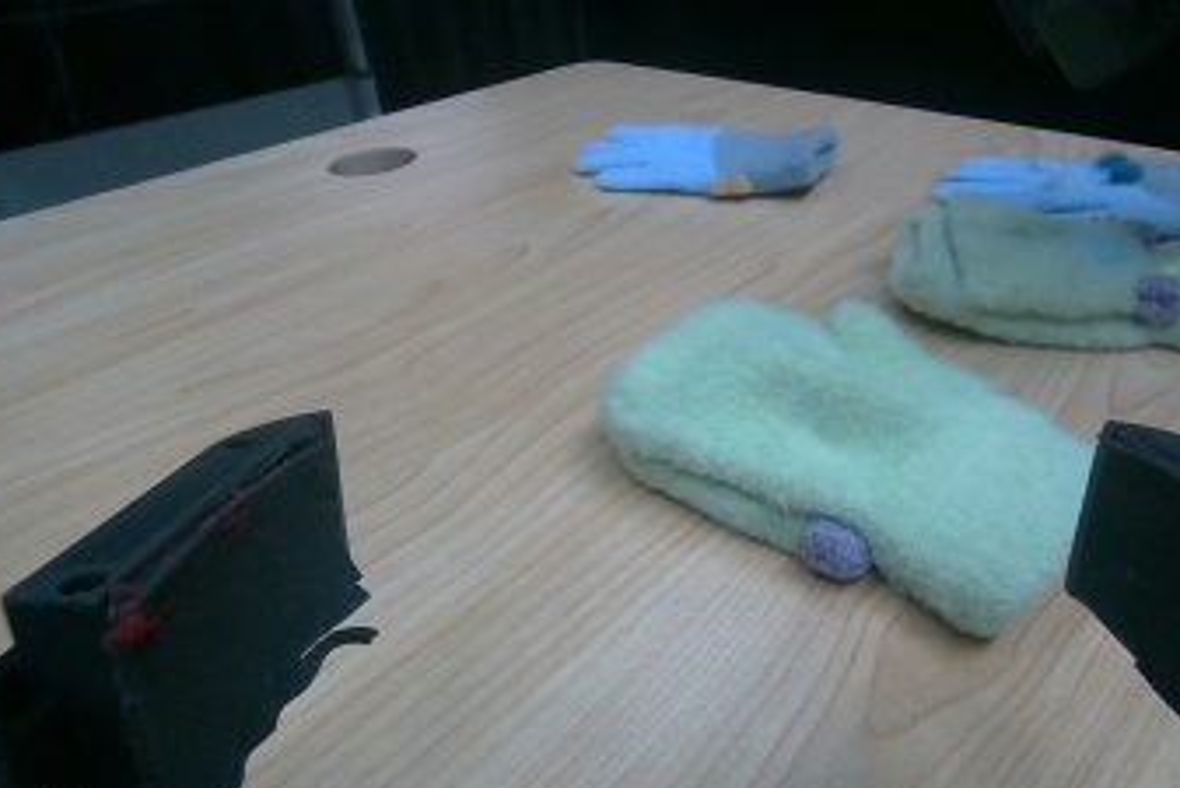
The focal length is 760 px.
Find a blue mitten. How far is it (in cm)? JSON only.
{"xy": [716, 162], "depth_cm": 36.3}
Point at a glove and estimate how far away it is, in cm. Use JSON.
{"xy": [793, 422], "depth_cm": 18.2}
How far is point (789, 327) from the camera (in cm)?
20.5
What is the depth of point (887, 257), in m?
0.29
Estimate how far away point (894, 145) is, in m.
0.40
